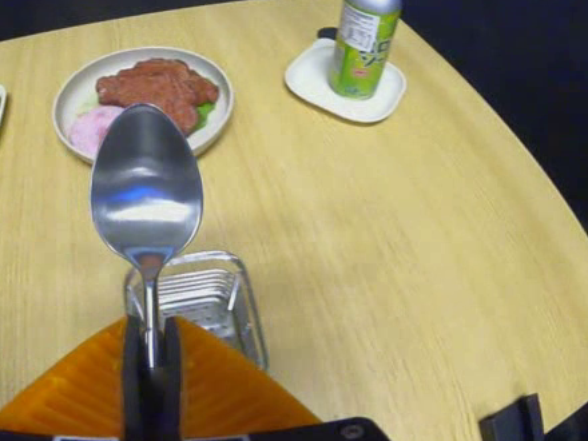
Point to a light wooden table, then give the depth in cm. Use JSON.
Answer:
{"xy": [422, 245], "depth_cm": 40.0}

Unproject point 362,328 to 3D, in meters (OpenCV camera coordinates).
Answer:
(0.062, 0.102, 0.354)

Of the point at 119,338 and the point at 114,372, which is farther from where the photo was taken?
the point at 119,338

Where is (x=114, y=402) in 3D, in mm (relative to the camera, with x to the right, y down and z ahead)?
(-39, 53, 93)

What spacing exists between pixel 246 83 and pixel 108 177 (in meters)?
0.40

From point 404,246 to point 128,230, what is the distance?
301 mm

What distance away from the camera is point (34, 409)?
8.2 centimetres

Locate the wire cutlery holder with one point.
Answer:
(206, 301)

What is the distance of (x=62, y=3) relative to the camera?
0.55 m

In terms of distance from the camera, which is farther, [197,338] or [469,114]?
[469,114]

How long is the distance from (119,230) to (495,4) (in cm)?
91.8

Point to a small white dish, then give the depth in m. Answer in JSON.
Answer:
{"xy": [313, 76], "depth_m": 0.498}

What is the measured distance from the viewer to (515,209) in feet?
1.41

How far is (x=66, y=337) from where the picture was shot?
31.7 centimetres

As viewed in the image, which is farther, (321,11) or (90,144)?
(321,11)

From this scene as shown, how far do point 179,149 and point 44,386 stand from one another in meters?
0.10

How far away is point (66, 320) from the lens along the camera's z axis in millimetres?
325

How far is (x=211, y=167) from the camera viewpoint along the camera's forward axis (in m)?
0.42

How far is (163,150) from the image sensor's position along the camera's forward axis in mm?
148

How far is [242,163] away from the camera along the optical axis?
0.43 m

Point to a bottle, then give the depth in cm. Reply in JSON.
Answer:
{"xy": [366, 26], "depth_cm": 37.6}
